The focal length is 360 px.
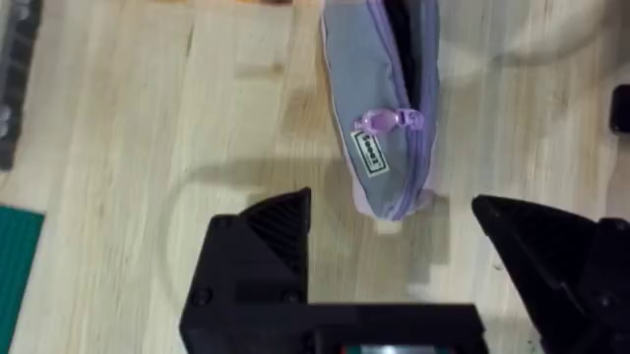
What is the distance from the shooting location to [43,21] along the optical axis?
13.17 inches

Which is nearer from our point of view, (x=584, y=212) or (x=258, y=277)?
(x=258, y=277)

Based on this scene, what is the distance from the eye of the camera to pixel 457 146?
342 millimetres

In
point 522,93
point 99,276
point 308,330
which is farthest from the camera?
point 522,93

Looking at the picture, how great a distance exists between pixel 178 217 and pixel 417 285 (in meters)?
0.23

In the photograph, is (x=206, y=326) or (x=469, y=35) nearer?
(x=206, y=326)

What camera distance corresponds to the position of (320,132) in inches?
13.30

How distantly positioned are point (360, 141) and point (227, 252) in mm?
194

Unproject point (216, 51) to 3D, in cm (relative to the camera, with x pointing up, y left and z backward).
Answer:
(12.2, 9.0, -33.9)

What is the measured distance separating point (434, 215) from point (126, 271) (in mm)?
288

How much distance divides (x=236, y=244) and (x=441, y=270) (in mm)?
269

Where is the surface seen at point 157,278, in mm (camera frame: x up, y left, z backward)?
(-89, 140, -325)

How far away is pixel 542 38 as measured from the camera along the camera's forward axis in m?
0.35

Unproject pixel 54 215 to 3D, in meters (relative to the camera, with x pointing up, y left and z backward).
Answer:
(-0.032, 0.233, -0.325)

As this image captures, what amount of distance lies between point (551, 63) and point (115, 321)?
0.48 metres

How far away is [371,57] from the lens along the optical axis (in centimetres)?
27.9

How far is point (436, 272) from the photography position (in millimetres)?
335

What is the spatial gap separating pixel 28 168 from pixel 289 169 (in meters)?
0.24

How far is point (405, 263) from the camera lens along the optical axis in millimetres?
335

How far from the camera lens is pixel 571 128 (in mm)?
348

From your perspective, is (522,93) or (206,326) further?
(522,93)

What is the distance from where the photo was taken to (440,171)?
1.117 feet

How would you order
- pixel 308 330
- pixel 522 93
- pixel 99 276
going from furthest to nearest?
pixel 522 93 → pixel 99 276 → pixel 308 330
